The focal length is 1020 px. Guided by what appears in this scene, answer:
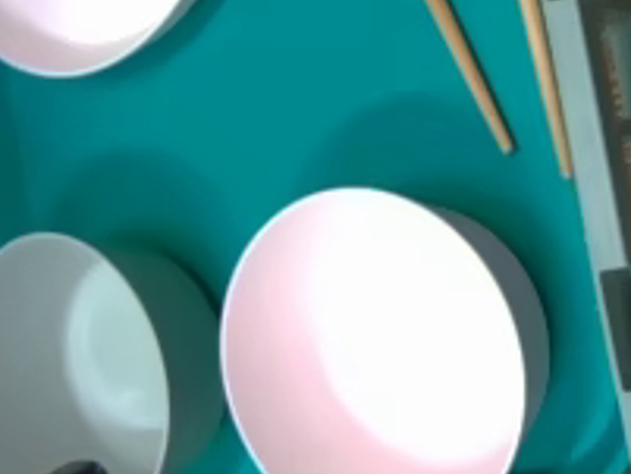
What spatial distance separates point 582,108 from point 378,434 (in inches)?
7.65

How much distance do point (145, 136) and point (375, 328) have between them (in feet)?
0.467

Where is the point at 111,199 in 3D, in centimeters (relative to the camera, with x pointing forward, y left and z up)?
(48.3, 8.6, 1.8)

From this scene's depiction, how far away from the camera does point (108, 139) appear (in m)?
0.479

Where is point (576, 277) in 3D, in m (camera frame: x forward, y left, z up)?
(0.345, -0.089, -0.015)

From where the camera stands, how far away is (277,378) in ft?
1.274

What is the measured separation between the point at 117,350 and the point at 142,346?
0.59 inches

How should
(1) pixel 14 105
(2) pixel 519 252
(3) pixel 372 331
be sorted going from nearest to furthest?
(2) pixel 519 252, (3) pixel 372 331, (1) pixel 14 105

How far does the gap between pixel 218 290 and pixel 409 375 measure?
10.1cm

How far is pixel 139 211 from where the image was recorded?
47.3cm

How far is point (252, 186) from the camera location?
16.98 inches

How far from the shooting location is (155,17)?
17.24 inches

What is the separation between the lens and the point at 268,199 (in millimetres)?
427

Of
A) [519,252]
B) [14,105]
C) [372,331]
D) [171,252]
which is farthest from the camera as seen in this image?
[14,105]

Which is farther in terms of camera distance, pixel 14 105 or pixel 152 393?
pixel 14 105

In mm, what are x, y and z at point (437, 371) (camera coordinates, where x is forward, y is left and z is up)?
(378, -46, -49)

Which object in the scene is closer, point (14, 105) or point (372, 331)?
point (372, 331)

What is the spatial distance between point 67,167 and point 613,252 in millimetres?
322

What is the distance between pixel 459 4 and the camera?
0.362 m

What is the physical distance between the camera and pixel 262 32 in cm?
42.0

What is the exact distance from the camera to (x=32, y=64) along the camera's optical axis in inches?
18.64

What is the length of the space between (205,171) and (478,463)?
0.172 metres
